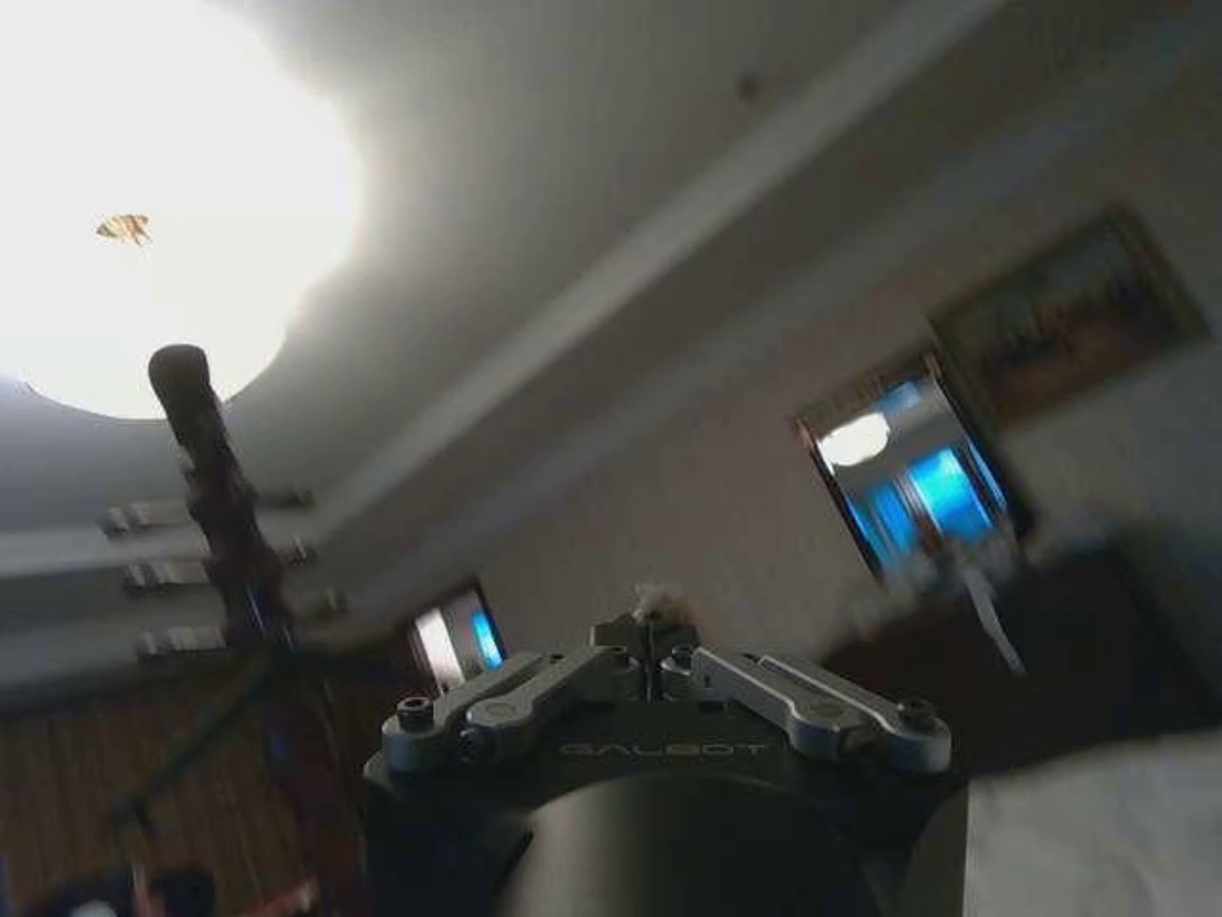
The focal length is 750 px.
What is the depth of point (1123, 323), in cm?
292.7
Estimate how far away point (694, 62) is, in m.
2.204
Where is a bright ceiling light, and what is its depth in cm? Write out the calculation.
Position in the image: (860, 440)
Opposite edges: (825, 457), (888, 426)
Span in the image = sqrt((888 - 825)^2 + (457 - 426)^2) = 70 px
Actual span ≈ 31.9 cm
Distance = focal length * actual span / span in the image = 750 * 31.9 / 70 = 341.8 cm
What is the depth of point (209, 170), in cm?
187.5
